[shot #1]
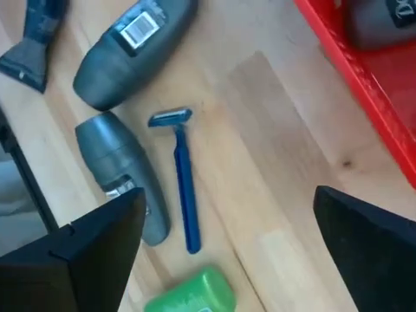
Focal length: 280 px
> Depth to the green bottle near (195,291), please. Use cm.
Approximately 22.2cm.
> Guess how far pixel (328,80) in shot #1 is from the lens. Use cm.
17.6cm.
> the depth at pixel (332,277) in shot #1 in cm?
About 19.3cm.
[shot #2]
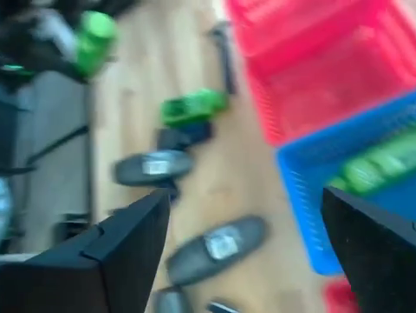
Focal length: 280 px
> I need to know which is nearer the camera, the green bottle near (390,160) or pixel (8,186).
That would be the green bottle near (390,160).
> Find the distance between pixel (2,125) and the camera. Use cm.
Approximately 241.3cm.
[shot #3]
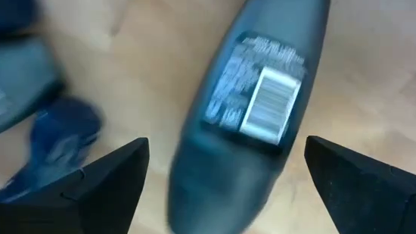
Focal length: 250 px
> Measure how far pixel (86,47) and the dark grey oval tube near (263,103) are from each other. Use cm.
Around 9.2cm, point to point.
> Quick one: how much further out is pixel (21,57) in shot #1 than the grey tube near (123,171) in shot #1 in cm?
4.4cm more distance.
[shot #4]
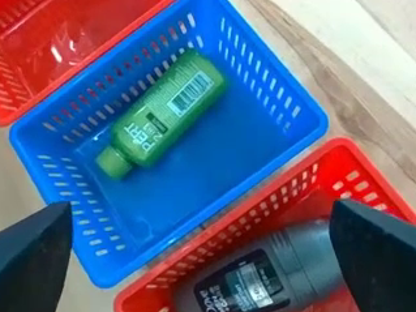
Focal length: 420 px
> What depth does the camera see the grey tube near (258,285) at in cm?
Depth: 23.1cm.
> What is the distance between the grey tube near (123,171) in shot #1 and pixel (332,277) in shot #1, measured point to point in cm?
The distance is about 16.7cm.
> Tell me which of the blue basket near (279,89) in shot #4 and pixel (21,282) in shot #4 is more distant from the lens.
I'd go with the blue basket near (279,89) in shot #4.
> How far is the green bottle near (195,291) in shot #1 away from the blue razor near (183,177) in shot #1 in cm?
Looks like 9.0cm.
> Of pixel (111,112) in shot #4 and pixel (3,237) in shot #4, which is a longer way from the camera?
Pixel (111,112) in shot #4, it's more distant.
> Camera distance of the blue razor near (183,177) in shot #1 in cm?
Looks like 22.3cm.
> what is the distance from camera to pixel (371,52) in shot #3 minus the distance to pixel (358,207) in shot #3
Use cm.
It's 2.7cm farther away.
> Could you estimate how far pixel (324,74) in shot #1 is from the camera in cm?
Pixel (324,74) in shot #1 sits about 17.7cm away.
